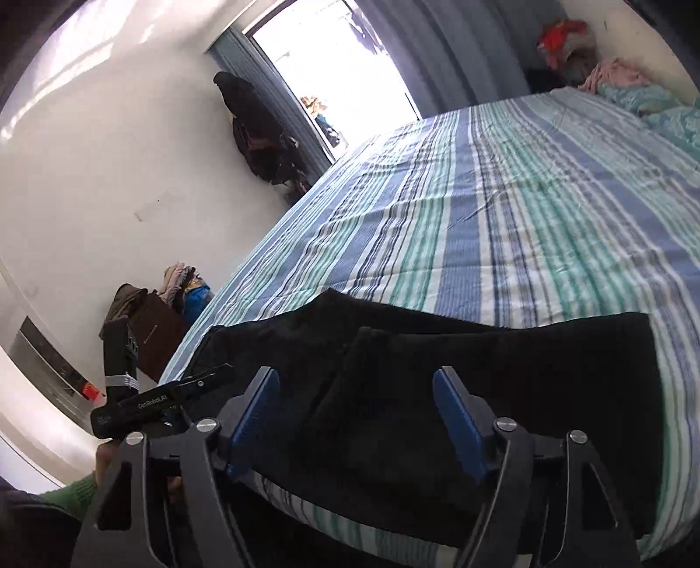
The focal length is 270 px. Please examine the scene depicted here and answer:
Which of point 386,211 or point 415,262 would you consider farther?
point 386,211

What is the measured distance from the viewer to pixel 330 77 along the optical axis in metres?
2.478

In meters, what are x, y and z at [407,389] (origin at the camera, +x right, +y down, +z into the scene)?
(0.047, 0.078, 0.228)

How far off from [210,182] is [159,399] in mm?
2393

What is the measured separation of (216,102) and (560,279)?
303.0 cm

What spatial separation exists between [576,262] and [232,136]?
2.848 m

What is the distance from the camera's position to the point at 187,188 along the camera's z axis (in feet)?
5.843

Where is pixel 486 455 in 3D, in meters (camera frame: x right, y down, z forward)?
(0.038, 0.045, 0.063)

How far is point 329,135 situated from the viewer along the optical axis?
9.289 feet

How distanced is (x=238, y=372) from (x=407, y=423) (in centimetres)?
27.0

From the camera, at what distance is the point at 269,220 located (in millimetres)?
2538

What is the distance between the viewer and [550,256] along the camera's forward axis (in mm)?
273

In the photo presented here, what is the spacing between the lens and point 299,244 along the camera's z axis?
0.695m

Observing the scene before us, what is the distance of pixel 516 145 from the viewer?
1.846 feet

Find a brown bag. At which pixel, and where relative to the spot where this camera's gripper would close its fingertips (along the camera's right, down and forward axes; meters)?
[162, 332], offset (-1.042, 0.133, 1.054)

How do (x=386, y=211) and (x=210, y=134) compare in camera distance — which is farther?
(x=210, y=134)

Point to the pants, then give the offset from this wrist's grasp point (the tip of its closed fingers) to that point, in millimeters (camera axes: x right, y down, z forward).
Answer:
[503, 393], offset (117, 37, 52)

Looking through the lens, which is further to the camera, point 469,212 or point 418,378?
point 469,212

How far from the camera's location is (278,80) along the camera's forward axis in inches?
80.39
